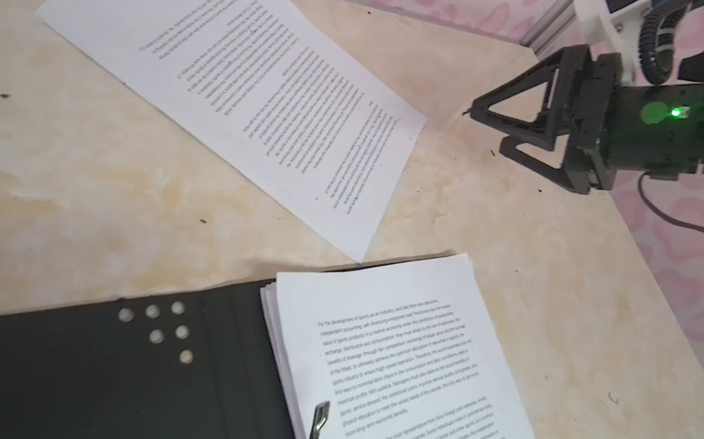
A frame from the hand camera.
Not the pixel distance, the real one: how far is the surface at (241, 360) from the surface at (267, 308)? ~36mm
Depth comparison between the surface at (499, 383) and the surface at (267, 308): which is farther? the surface at (499, 383)
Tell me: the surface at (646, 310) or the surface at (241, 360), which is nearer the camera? the surface at (241, 360)
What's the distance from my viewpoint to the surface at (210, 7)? ~402mm
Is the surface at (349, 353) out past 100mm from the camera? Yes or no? yes
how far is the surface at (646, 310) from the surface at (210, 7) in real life ~611mm
